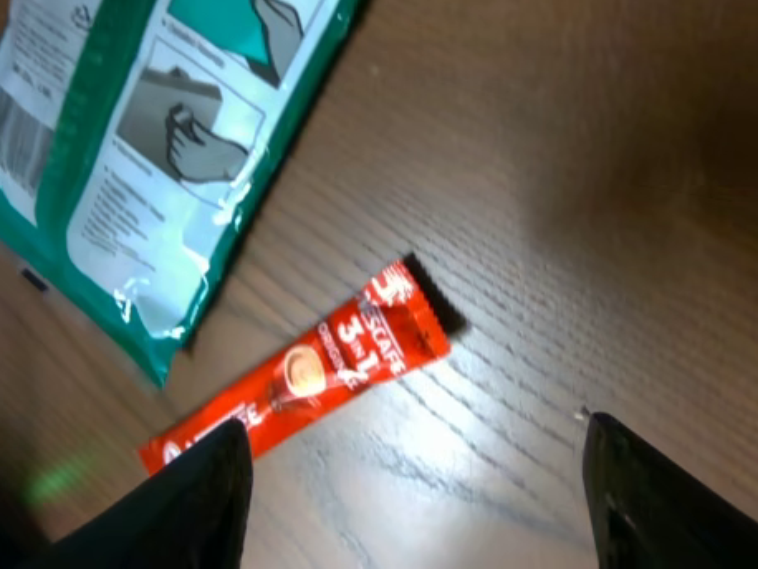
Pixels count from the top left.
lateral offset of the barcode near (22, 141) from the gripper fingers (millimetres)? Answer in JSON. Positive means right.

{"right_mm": -154}

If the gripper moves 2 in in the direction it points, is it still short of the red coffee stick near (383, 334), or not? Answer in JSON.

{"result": true}

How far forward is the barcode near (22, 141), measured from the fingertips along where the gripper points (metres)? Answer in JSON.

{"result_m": 0.140}

